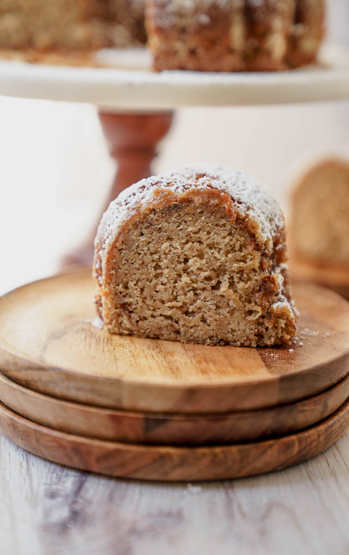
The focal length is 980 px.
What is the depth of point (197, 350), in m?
0.44
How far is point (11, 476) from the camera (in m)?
0.41
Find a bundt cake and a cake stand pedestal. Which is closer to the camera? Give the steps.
Bundt cake: at (194, 261), depth: about 44.2 cm
Cake stand pedestal: at (127, 157), depth: about 61.5 cm
Comparison: 44.2 < 61.5
Answer: bundt cake
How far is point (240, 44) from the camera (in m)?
0.53
